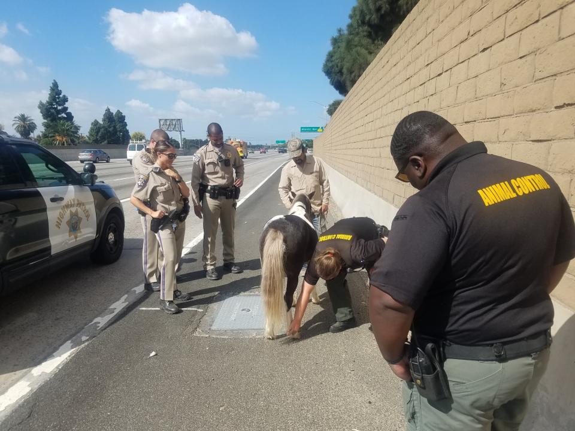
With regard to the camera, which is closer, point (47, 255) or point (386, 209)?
point (47, 255)

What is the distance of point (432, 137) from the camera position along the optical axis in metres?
1.53

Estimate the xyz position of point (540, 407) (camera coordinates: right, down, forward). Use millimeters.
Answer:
(1514, 1152, 2316)

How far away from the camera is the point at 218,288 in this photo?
17.2 ft

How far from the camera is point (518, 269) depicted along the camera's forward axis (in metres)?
1.32

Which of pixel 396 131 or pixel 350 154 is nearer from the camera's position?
pixel 396 131

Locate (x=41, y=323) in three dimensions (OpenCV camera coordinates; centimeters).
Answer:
(-266, 117, 418)

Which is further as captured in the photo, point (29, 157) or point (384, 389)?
point (29, 157)

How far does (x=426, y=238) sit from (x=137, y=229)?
8.52m

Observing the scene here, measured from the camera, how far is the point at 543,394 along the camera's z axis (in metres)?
2.32

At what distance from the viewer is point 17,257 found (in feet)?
13.0

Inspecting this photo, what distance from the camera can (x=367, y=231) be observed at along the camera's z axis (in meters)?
3.66

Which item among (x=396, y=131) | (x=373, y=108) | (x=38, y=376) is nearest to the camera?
(x=396, y=131)

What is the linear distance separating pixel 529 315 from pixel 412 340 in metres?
0.43

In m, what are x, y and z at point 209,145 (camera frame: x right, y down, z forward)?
(-1.16, -1.04, 5.75)

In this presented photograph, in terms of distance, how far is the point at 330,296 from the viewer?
13.0 feet

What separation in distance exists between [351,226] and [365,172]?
488cm

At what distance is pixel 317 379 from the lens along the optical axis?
3.16 metres

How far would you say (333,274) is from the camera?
3.28m

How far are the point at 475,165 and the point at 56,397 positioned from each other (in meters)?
3.25

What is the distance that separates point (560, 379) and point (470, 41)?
294 cm

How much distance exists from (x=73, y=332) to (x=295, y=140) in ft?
12.3

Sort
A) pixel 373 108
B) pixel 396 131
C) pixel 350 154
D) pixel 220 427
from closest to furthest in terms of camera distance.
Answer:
pixel 396 131 < pixel 220 427 < pixel 373 108 < pixel 350 154
